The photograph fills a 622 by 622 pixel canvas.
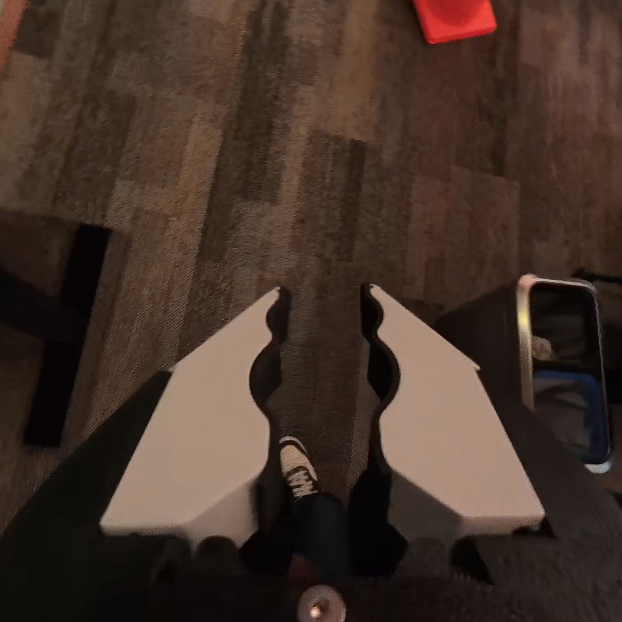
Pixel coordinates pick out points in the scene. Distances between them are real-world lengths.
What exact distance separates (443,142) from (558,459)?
1515mm

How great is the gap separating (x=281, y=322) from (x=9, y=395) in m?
1.16

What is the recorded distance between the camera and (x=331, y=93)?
53.81 inches

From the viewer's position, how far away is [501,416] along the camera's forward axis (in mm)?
80

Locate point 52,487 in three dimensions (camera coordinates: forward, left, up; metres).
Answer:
(0.069, 0.043, -0.030)

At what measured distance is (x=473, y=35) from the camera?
1529 mm

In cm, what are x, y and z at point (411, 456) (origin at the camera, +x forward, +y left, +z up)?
(7.2, -1.8, -2.7)

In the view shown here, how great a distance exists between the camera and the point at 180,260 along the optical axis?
1155mm

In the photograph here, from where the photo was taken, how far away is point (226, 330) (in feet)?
0.36

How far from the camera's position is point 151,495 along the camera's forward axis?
0.221 feet

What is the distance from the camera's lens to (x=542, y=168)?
1.45 meters

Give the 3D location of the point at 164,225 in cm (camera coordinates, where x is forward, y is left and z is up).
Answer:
(117.1, 40.2, 23.3)

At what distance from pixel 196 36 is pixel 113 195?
1.933ft

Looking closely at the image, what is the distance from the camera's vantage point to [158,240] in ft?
3.80

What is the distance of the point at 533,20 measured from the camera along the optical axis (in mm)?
1606

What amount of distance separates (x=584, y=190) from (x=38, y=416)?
1847 millimetres
